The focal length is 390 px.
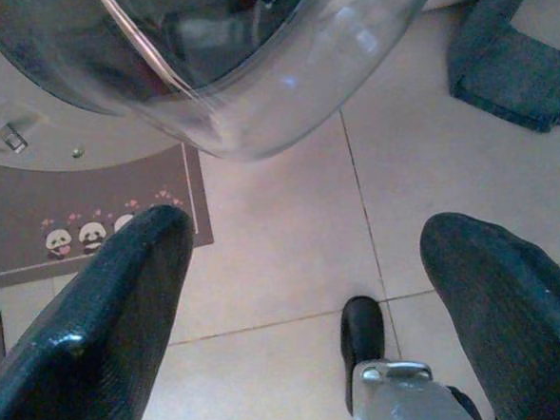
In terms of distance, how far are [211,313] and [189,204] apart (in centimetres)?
19.8

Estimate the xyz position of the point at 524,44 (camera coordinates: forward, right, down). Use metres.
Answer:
(0.711, 0.458, -0.311)

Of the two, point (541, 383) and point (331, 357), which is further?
point (331, 357)

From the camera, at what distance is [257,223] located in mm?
691

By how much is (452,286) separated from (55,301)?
8.0 cm

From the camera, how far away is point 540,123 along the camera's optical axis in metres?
0.69

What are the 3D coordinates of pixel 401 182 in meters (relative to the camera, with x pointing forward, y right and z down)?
(0.682, 0.215, -0.048)

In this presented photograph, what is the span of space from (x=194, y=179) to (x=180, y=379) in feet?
1.15

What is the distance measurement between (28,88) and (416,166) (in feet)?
1.96

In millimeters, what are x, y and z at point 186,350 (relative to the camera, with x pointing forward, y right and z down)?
(670, -159, 239)

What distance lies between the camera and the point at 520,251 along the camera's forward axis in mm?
71

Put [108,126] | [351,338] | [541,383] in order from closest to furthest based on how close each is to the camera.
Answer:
[541,383] < [108,126] < [351,338]

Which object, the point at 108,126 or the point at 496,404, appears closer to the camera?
the point at 496,404

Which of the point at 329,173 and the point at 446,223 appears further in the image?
the point at 329,173

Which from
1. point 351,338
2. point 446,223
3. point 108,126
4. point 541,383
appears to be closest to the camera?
point 541,383

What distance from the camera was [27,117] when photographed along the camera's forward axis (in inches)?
10.31

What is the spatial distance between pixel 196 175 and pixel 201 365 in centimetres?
33.4

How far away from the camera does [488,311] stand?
74 mm

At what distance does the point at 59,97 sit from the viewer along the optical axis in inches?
10.30

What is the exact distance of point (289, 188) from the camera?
2.279 feet

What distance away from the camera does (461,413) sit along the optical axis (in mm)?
258

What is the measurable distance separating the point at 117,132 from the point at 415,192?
0.52 metres

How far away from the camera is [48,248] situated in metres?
0.73
